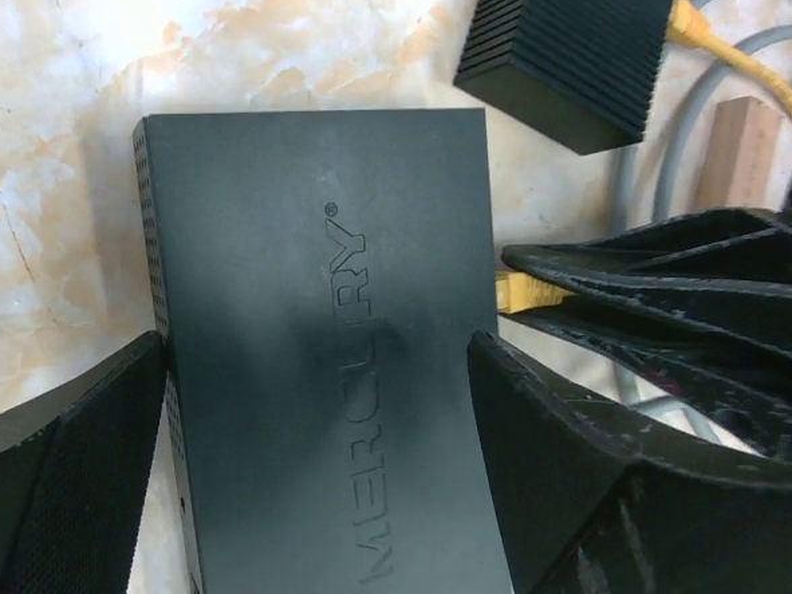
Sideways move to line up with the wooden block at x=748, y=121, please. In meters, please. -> 0.184 meters to the right.
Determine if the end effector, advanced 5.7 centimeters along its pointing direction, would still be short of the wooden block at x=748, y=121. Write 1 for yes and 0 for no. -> 1
